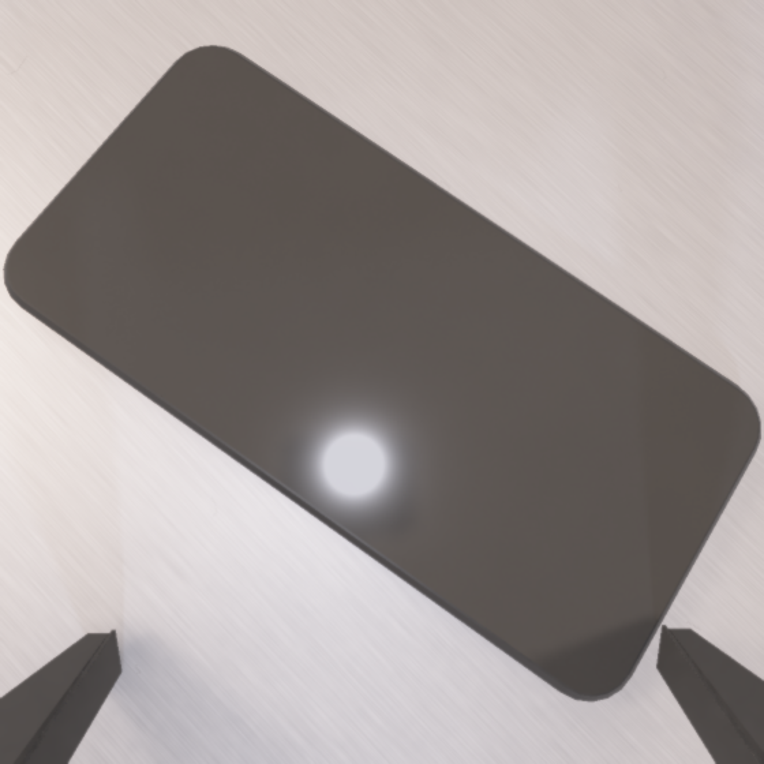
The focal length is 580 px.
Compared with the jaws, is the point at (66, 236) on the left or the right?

Left

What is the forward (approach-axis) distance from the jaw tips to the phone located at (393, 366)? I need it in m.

Approx. 0.022m

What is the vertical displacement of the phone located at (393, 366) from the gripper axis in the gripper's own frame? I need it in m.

0.053m up

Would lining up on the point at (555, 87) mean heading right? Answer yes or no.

Yes

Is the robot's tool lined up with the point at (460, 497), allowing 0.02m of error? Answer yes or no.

No

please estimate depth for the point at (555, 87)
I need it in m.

Approx. 0.147m

